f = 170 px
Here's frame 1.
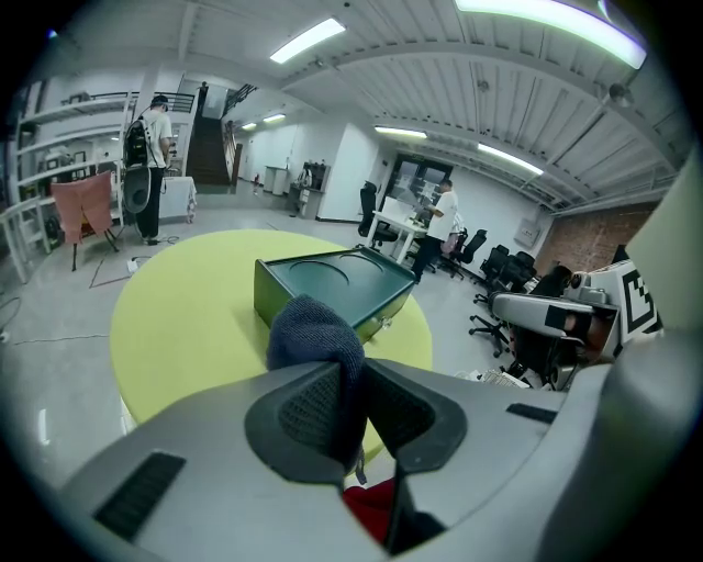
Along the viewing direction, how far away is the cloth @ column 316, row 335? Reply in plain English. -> Approximately 0.10 m.
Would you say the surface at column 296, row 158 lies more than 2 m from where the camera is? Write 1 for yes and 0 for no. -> 1
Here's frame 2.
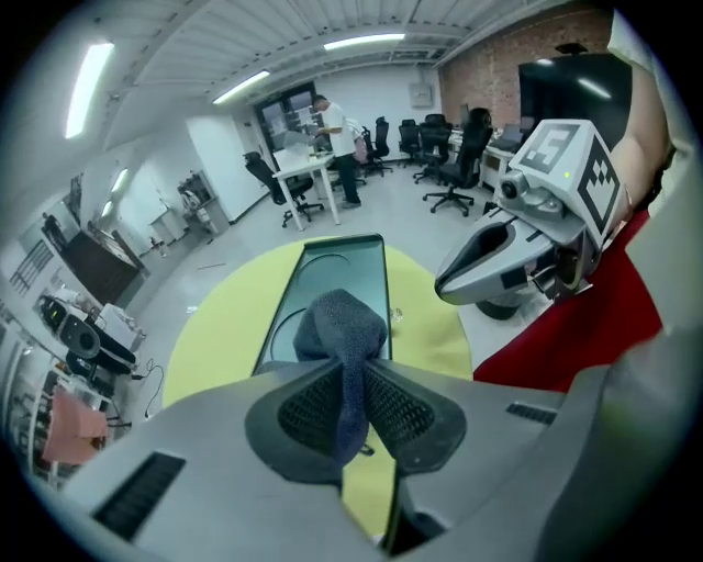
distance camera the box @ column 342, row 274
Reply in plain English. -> About 0.24 m.
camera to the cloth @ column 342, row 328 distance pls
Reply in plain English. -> Its depth is about 0.10 m.
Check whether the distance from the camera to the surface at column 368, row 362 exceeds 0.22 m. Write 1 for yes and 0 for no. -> 0
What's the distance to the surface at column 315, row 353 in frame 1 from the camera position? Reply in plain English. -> Depth: 0.09 m.
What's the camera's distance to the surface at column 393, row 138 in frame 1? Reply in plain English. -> Close to 3.77 m.
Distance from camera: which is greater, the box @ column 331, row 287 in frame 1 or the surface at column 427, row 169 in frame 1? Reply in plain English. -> The surface at column 427, row 169 in frame 1, by depth.
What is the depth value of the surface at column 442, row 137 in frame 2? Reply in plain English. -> 2.00 m, roughly.
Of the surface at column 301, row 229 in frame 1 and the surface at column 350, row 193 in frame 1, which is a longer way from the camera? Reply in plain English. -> The surface at column 350, row 193 in frame 1 is more distant.
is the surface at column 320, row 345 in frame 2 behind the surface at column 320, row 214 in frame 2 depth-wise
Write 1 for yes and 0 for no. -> 0
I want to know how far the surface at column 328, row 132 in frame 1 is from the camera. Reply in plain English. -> That's 3.14 m.
